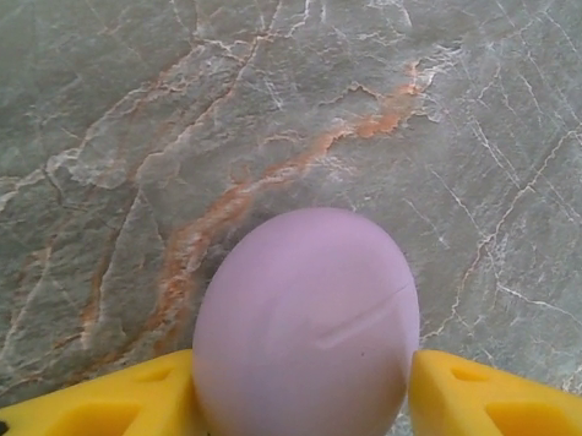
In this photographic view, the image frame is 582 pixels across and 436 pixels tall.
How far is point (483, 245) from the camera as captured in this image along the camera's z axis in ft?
0.421

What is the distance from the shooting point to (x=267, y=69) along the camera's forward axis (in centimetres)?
10.6

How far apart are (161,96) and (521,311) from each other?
11.0 centimetres

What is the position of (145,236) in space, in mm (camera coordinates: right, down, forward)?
(-29, 4, 95)

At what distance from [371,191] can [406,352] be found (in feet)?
0.136

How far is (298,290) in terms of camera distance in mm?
77

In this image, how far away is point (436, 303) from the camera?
12.2 centimetres

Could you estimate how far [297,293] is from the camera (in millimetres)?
77

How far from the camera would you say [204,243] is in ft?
0.327

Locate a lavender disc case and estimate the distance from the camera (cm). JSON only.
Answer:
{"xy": [305, 328], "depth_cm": 7.6}

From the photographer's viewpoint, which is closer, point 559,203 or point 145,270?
point 145,270

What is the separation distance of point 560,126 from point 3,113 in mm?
144

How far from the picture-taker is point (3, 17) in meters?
0.087

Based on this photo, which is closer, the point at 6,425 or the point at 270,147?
the point at 6,425

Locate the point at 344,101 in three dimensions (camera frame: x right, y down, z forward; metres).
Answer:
(0.013, -0.028, 0.113)

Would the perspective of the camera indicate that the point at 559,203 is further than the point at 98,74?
Yes

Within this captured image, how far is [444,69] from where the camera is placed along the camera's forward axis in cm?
12.5
